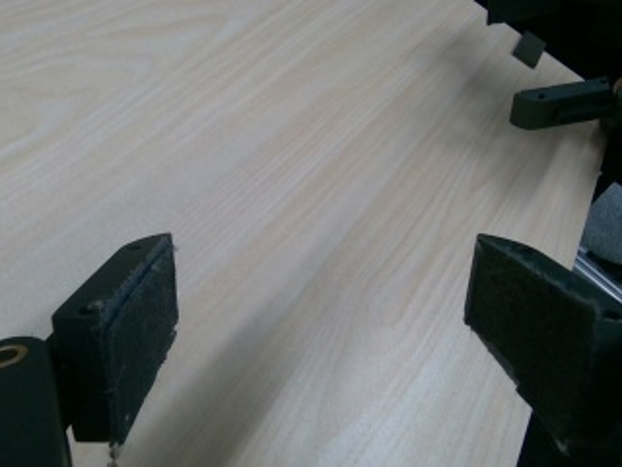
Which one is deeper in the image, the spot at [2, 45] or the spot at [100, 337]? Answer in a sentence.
That would be the spot at [2, 45].
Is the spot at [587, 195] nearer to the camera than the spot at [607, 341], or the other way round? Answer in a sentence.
It's the spot at [607, 341].
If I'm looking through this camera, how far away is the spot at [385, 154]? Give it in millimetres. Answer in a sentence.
I'd say 228 mm.
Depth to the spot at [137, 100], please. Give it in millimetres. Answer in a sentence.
I'd say 188 mm.
